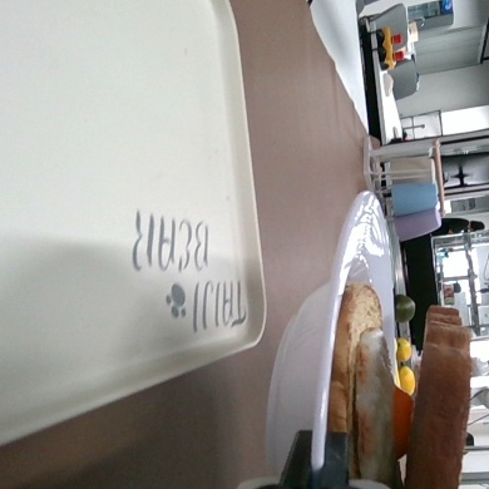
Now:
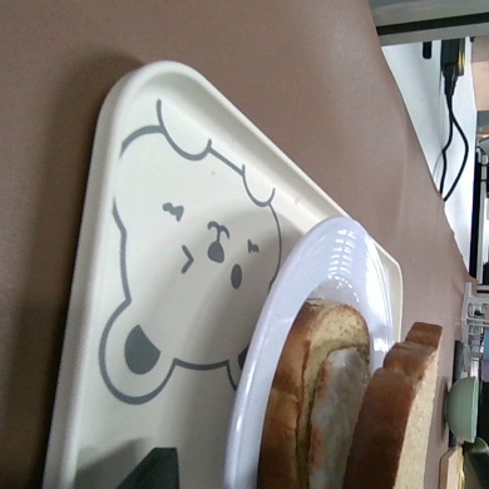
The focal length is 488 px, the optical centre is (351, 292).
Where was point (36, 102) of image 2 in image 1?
out of view
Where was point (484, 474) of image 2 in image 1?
on the gripper
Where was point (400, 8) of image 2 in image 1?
out of view
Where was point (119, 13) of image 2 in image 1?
out of view
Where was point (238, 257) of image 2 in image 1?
out of view
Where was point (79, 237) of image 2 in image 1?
out of view
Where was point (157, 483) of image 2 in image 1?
on the gripper
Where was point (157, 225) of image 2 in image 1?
out of view
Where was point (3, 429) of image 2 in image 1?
out of view
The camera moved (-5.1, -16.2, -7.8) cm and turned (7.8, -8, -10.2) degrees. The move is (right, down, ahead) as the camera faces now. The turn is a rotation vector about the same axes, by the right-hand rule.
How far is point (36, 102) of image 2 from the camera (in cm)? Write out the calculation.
Same point in image 1: out of view, so can't triangulate
Estimated depth ≈ 12.4 cm
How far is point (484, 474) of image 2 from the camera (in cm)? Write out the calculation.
Same point in image 1: it moves with the camera, so can't triangulate
Estimated depth ≈ 13.3 cm
